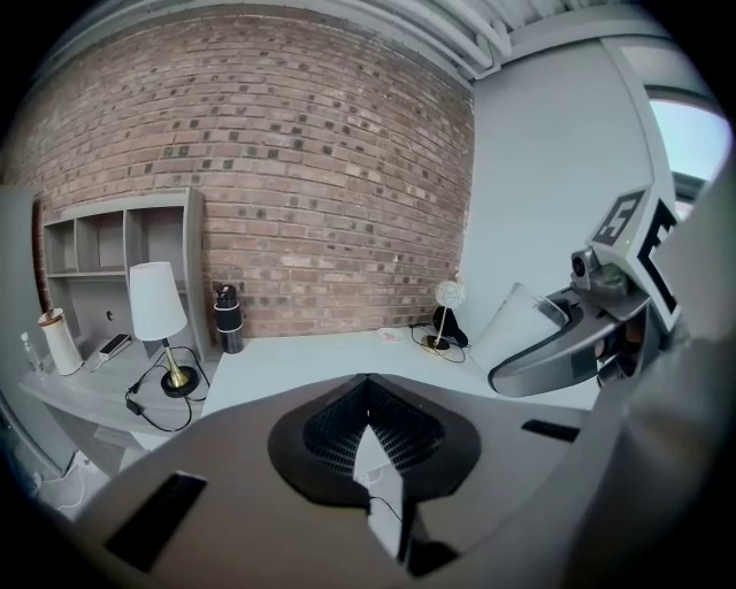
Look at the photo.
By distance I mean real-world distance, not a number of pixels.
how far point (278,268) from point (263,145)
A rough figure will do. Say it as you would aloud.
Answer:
forty-eight centimetres
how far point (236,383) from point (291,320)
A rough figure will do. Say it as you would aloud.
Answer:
thirty-four centimetres
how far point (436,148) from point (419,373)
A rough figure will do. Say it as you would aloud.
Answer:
one hundred thirteen centimetres
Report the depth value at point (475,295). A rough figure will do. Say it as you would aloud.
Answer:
ninety-six centimetres
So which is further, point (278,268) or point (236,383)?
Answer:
point (278,268)
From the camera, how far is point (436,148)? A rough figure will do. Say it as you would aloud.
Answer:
seventy-six centimetres
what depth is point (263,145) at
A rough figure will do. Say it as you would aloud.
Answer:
forty-seven centimetres
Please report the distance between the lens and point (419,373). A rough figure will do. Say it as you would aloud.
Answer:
sixty-two centimetres
